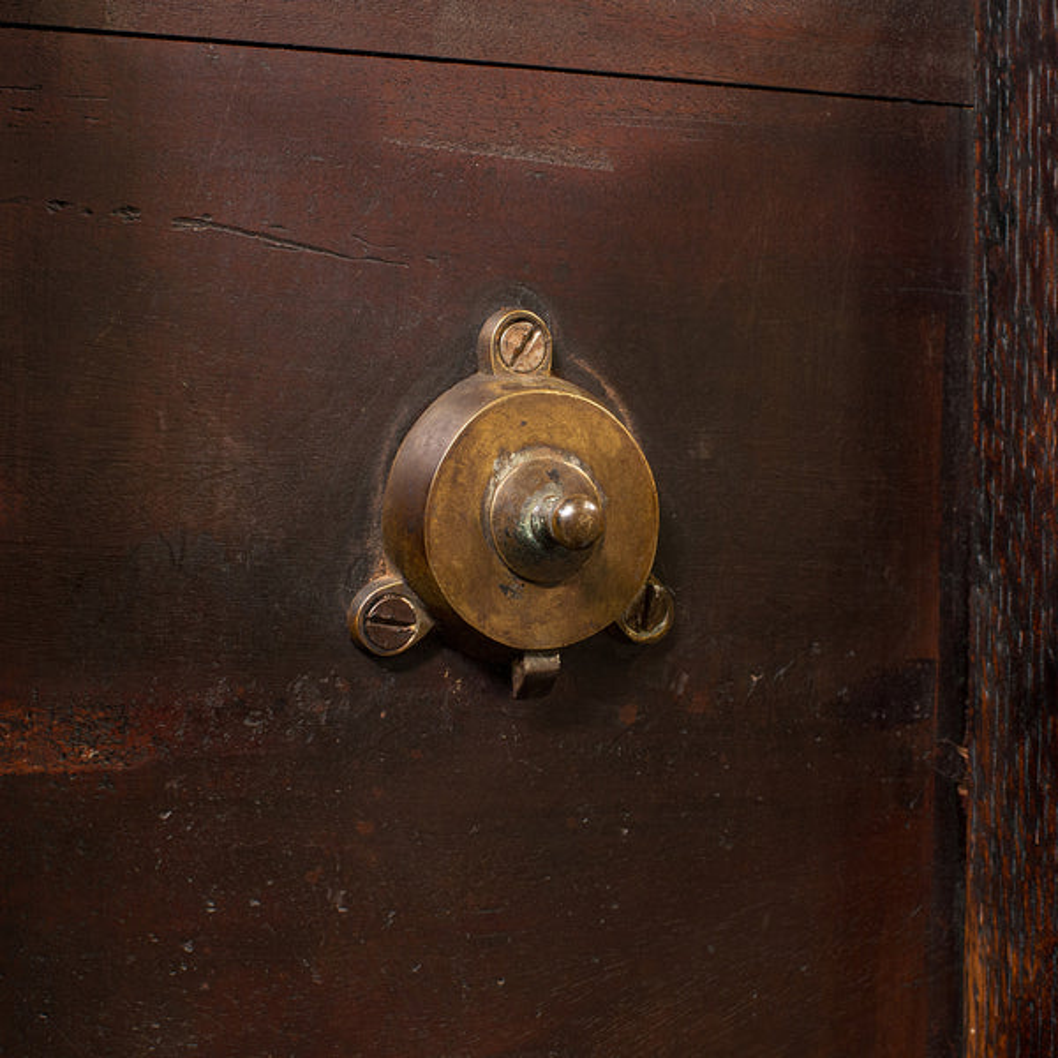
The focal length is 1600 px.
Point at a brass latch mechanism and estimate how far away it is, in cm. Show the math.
Pixel: (515, 517)
Opposite edges: (515, 693), (543, 323)
Size in pixels = √((543 − 515)² + (693 − 323)²) = 371 px
Actual size ≈ 5.6 cm
Depth = focal length × actual size ÷ size in pixels = 1600 × 5.6 ÷ 371 = 24.2 cm
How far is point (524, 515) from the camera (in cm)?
23.5
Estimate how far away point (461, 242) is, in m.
0.25
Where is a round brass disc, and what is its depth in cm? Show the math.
Pixel: (473, 528)
Opposite edges: (521, 649), (558, 388)
Size in pixels = √((558 − 521)² + (649 − 388)²) = 264 px
Actual size ≈ 4.0 cm
Depth = focal length × actual size ÷ size in pixels = 1600 × 4.0 ÷ 264 = 24.2 cm
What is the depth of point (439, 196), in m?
0.25
